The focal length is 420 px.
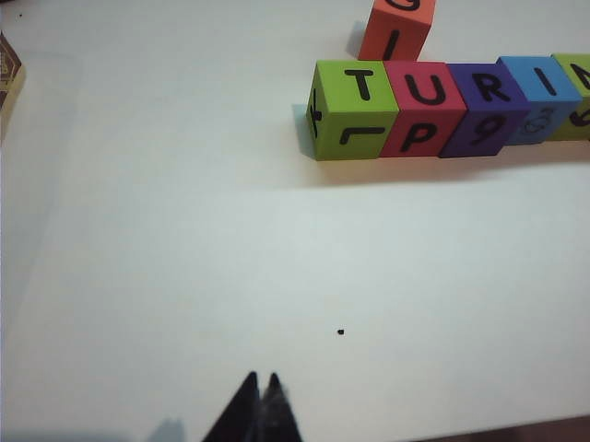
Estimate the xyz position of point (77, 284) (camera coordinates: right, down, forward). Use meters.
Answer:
(-0.130, 0.036, 0.243)

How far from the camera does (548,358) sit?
0.259m

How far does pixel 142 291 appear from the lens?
246 mm

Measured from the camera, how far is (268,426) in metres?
0.078

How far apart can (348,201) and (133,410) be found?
184 millimetres

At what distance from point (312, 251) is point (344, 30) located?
0.246 meters

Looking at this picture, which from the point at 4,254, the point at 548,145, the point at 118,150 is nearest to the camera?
the point at 4,254

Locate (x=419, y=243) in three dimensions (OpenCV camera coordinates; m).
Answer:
(0.081, 0.015, 0.290)

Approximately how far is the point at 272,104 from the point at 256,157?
0.058 metres

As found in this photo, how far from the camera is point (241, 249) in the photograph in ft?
0.881

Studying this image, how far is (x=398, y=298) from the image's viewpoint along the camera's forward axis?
26.6 centimetres

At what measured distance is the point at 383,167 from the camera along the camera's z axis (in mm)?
322

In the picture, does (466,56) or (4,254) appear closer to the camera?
(4,254)

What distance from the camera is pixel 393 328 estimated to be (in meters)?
0.255

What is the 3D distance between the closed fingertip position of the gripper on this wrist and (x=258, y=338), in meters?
0.149

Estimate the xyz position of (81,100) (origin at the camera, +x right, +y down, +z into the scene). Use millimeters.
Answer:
(-166, -91, 315)

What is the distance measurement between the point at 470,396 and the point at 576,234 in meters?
0.158

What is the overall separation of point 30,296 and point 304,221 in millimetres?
167

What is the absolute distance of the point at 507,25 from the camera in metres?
0.451

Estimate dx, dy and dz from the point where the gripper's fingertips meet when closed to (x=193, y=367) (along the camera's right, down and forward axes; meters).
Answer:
(-0.050, 0.041, 0.133)

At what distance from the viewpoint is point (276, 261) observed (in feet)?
0.878

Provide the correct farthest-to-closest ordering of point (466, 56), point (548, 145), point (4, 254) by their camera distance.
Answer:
point (466, 56) → point (548, 145) → point (4, 254)

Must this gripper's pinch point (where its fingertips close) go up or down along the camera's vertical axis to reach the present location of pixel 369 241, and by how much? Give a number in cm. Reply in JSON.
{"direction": "up", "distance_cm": 2.5}

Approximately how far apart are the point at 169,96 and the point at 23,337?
197mm

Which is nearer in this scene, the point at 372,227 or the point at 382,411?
the point at 382,411

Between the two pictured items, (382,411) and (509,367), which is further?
(509,367)

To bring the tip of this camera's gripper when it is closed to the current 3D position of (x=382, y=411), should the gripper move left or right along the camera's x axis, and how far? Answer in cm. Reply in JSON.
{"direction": "right", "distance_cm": 5.2}
